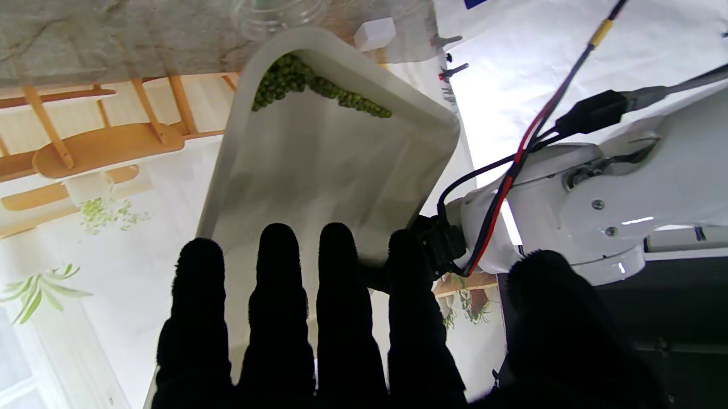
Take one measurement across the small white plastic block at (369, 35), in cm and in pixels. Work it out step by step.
Real span ≈ 7.6 cm
Opposite edges: (354, 39), (395, 29)
Span in the image = √((395 - 354)² + (39 - 29)²) = 42 px
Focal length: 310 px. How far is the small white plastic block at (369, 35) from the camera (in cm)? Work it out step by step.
Distance = focal length × real span / span in the image = 310 × 7.6 / 42 = 56.1 cm
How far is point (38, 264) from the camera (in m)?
0.362
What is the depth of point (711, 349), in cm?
240.1
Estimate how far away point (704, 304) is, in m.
2.630
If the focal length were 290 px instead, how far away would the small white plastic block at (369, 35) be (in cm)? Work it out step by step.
Distance = focal length × real span / span in the image = 290 × 7.6 / 42 = 52.5 cm
